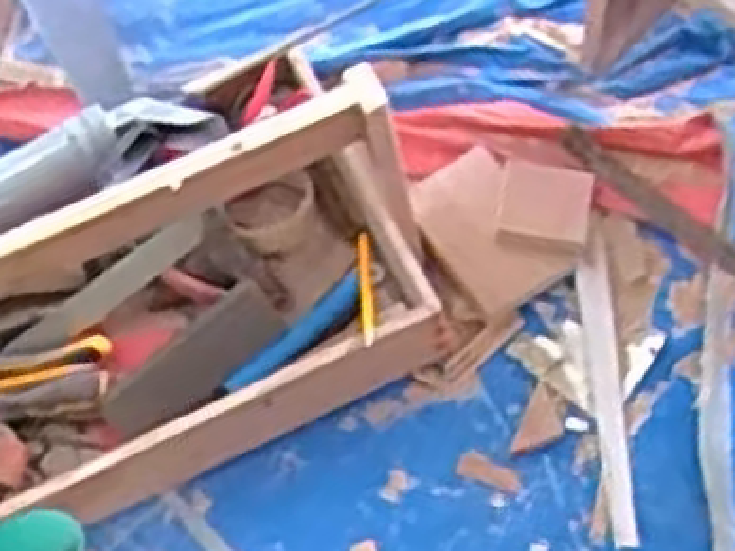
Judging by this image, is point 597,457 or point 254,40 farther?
point 254,40

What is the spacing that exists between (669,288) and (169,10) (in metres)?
0.499

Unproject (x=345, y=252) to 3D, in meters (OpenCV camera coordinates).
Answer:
(-0.017, -0.018, 1.202)

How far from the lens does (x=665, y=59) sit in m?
1.223

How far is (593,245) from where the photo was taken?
1.176m

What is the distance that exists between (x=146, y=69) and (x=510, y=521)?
51.0cm

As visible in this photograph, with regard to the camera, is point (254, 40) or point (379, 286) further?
point (254, 40)

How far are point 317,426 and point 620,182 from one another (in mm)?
311

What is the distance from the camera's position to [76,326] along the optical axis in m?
1.136

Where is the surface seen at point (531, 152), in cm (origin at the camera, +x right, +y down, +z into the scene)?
(13.5, -10.1, 119.2)

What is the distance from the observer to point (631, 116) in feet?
3.970

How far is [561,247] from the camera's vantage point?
113.8 centimetres

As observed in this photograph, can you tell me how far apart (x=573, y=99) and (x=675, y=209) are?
0.134 meters

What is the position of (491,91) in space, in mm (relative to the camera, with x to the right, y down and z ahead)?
(105, -155, 1231)

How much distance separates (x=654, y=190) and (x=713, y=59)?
5.55 inches

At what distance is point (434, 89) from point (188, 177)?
308 millimetres

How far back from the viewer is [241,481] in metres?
1.113

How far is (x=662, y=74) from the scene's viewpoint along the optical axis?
1234mm

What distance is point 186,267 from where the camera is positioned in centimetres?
113.1

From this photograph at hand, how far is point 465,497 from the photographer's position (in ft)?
3.621
